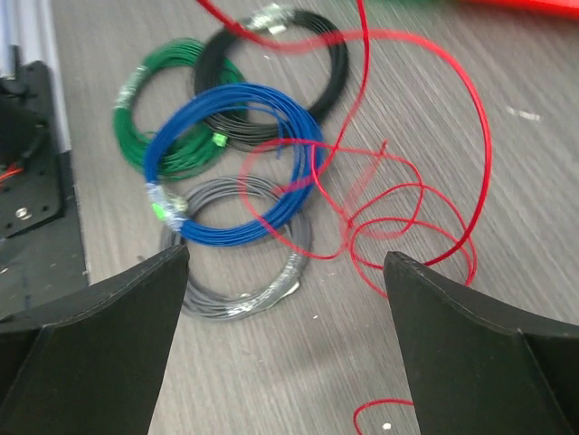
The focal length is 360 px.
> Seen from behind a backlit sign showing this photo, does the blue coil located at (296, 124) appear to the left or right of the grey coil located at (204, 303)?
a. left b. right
a. left
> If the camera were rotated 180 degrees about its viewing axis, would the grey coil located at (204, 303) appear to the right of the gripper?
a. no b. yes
b. yes
